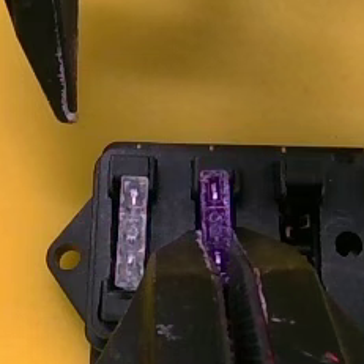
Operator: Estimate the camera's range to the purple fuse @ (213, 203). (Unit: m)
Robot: 0.106 metres.
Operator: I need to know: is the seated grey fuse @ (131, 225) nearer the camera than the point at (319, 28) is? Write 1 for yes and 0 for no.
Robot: 1
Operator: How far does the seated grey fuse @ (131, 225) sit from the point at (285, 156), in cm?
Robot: 3.0 centimetres.
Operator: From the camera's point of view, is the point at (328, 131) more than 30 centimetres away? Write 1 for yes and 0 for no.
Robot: 0
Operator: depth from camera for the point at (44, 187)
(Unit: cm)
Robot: 13.5 centimetres.
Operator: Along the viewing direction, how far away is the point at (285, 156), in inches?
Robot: 4.4 inches.
